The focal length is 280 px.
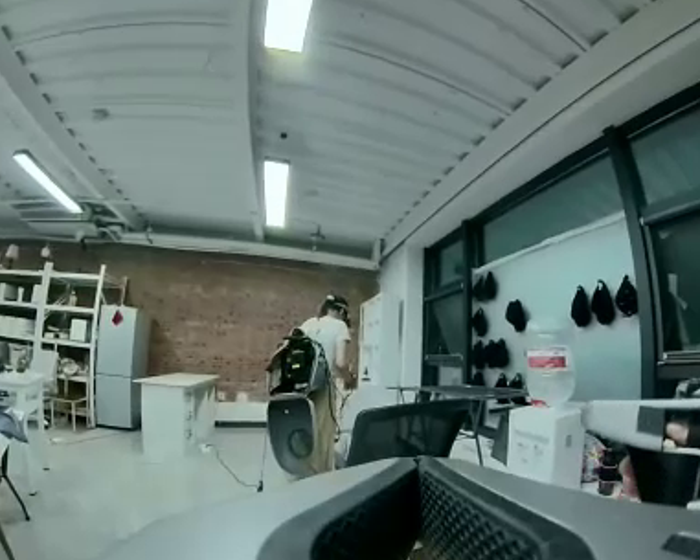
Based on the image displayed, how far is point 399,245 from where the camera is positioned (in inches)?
192.11

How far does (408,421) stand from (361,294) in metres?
4.890

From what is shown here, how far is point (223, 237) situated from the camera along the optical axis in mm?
5218

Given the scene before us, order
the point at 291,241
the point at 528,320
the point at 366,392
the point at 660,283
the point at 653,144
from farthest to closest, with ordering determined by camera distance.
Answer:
the point at 291,241, the point at 366,392, the point at 528,320, the point at 653,144, the point at 660,283

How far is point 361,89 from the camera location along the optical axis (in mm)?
2251

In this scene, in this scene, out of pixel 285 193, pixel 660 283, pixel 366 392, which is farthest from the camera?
pixel 366 392

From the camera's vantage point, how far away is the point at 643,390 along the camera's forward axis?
3.349ft

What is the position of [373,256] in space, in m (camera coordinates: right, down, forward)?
(0.467, -0.485, 5.640)

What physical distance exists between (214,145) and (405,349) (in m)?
3.714

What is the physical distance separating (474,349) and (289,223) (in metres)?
3.646

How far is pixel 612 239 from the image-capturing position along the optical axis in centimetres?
157.2

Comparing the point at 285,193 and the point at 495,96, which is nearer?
the point at 495,96

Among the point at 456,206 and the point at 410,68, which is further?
the point at 456,206

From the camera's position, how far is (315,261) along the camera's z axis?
5.406 meters

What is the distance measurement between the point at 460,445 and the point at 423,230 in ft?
10.026

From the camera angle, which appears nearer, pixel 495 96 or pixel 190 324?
pixel 495 96

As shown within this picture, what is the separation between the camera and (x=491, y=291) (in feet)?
9.624

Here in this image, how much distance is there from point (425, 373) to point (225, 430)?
346.3cm

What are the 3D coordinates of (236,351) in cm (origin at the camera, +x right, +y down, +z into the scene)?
(-208.1, 122.9, 492.6)

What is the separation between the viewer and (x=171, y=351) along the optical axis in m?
4.647

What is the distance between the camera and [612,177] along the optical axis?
1658mm

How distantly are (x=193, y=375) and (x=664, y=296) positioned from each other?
5.950 metres

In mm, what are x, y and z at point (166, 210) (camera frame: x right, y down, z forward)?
(-3088, -1215, 4509)
